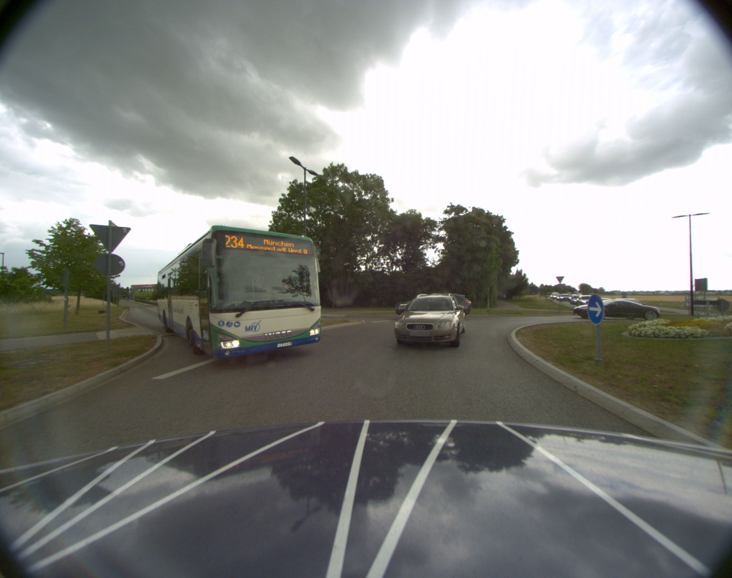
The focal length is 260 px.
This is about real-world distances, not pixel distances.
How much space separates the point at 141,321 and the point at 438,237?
34359 millimetres

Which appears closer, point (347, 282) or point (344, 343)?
point (344, 343)

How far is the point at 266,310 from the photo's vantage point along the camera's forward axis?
5517 mm

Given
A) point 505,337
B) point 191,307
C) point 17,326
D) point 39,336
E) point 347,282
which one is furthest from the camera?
point 347,282

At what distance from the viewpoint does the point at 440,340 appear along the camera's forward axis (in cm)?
671

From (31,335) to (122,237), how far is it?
904cm

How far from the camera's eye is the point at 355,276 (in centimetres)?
3171

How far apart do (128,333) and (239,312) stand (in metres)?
10.8

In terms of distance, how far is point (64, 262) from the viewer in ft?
48.7

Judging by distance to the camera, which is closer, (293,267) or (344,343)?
(293,267)

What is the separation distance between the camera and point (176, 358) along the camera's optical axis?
23.3 ft

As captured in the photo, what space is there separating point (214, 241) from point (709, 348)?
992cm

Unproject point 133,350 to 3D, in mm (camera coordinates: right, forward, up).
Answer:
(-7084, 7785, -1788)

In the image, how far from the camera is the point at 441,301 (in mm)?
8423

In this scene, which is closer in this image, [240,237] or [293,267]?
[240,237]

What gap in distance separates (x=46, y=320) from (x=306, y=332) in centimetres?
2159

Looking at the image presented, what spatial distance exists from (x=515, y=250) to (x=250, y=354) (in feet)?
158

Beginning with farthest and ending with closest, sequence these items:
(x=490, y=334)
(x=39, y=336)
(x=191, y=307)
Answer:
(x=39, y=336) → (x=490, y=334) → (x=191, y=307)

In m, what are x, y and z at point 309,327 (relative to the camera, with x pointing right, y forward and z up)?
(-1.38, 6.16, -0.84)

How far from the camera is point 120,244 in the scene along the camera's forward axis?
23.1 feet

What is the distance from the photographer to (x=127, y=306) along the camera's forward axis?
35.4 meters

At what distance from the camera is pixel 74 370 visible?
5683mm

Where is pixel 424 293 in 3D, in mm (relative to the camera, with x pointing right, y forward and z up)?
(6407, 29020, -203)
